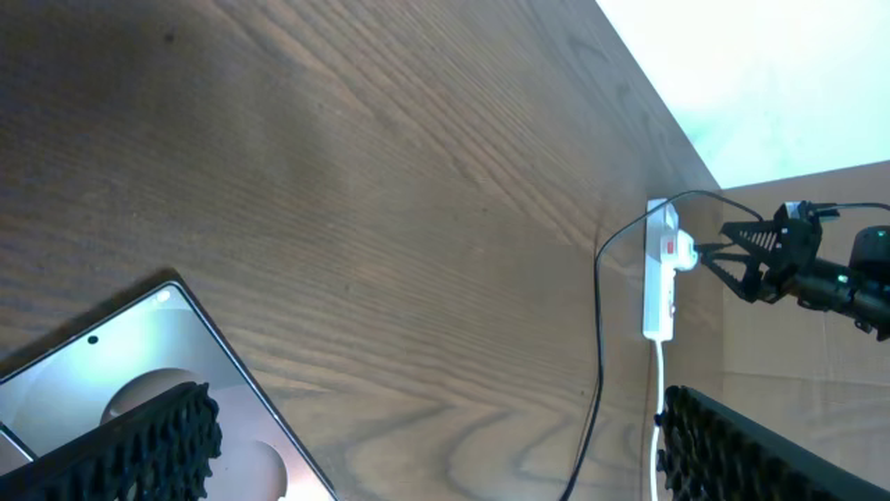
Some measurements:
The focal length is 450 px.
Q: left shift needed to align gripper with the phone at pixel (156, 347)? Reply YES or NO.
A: YES.
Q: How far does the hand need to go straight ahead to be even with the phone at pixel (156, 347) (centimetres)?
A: That'd be 8.9 centimetres.
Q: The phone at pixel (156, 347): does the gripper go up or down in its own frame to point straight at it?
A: It's down.
